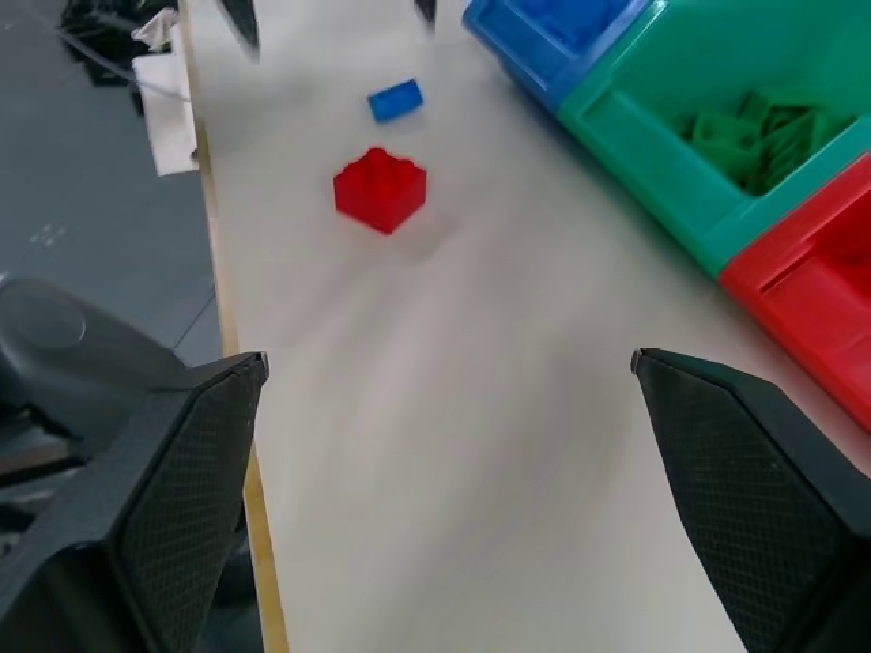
the red block @ [379, 189] aperture needed	0.040 m
distant one of the red block @ [379, 189], the small blue block @ [391, 102]	The small blue block
